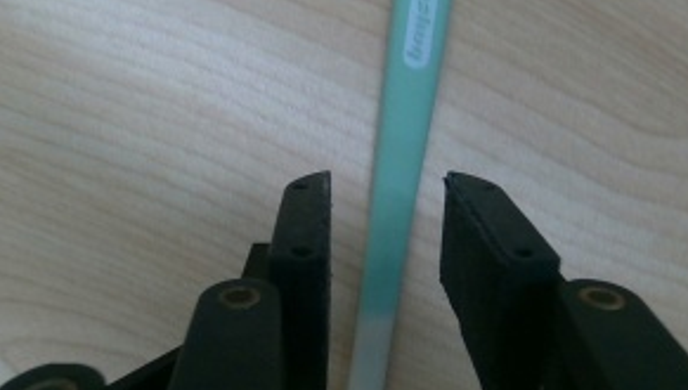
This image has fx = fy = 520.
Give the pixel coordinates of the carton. Carton not found.
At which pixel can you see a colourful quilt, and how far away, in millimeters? Not found.
Does pixel (83, 336) sit beyond the 270 mm mark from the camera? Reply YES or NO. NO.
